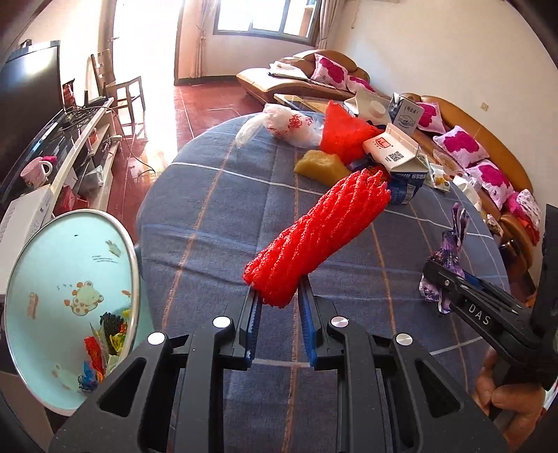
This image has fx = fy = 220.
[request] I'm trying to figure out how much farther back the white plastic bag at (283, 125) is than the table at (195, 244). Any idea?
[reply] 11.9 cm
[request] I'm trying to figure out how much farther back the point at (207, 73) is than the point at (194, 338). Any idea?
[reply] 249.7 cm
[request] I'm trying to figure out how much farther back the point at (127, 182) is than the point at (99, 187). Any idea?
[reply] 27.6 cm
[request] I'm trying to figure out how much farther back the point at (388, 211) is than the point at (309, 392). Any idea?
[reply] 15.0 cm
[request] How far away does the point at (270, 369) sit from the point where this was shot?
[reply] 11.3 cm
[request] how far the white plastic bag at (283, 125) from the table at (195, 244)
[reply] 21.2 cm
